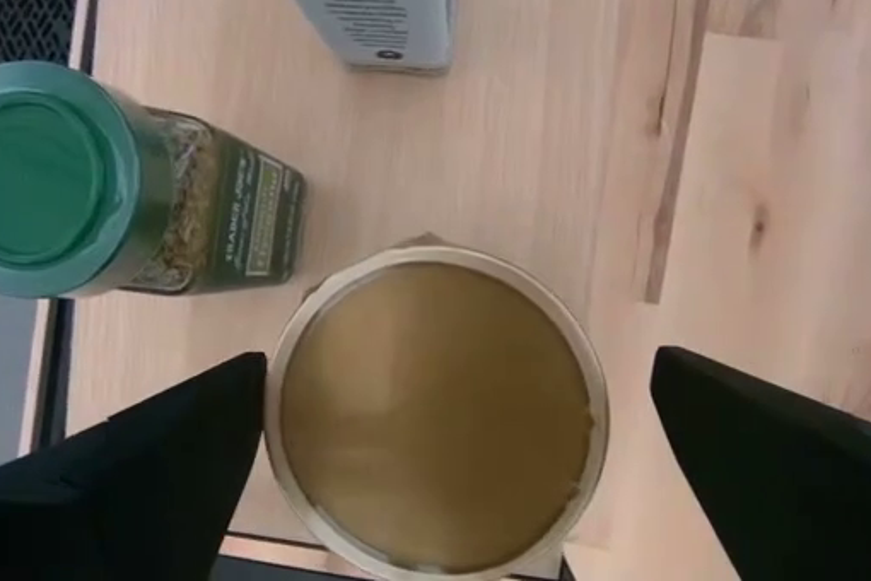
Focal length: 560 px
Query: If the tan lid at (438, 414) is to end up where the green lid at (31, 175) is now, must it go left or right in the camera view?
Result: left
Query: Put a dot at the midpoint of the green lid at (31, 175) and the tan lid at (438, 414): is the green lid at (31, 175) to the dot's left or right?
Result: left
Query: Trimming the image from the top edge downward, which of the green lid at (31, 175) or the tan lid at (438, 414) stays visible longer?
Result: the tan lid
